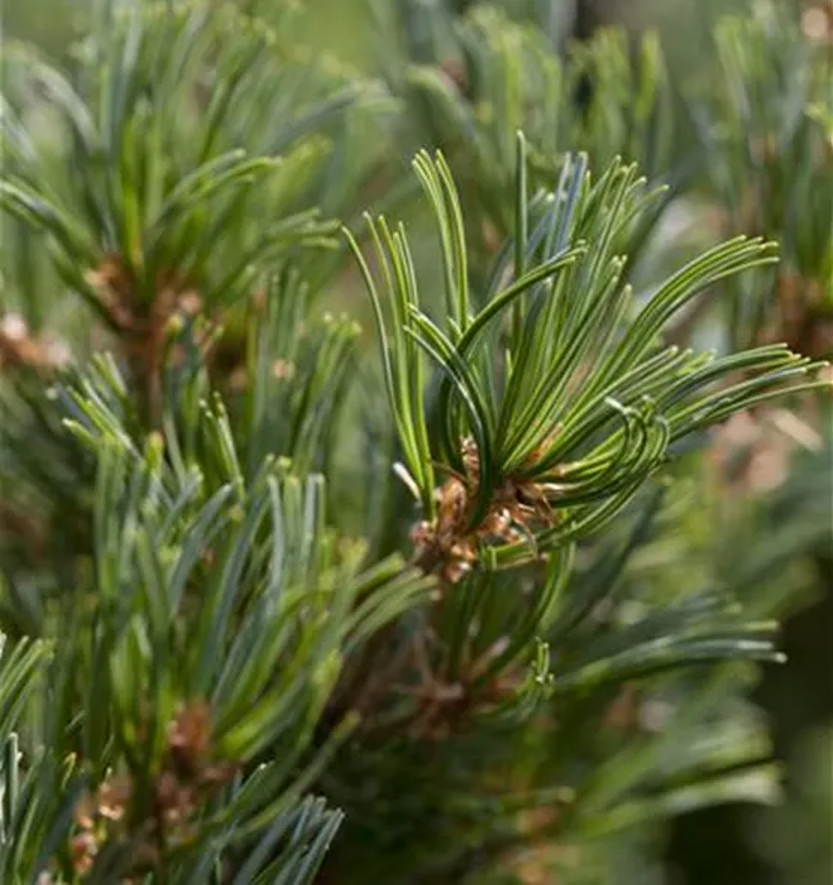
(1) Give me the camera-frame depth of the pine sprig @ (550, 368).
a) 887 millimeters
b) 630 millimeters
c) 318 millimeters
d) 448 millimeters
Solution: c)
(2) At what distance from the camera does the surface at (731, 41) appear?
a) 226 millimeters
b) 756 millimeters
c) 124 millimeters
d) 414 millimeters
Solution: d)
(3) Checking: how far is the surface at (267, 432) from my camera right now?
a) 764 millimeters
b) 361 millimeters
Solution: b)
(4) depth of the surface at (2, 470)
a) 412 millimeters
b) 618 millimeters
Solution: a)
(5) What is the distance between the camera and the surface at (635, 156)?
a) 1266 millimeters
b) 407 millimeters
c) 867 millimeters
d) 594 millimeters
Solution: b)
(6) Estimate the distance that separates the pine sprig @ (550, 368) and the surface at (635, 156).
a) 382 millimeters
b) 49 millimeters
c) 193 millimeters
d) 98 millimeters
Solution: d)
